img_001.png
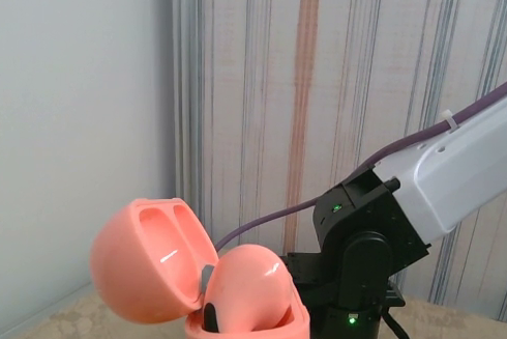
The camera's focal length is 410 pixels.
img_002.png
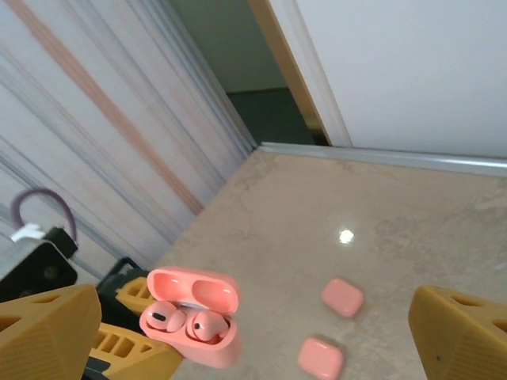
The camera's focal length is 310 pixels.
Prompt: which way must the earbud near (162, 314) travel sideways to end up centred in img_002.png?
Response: Right

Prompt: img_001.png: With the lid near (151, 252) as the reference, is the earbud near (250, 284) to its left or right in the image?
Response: Right

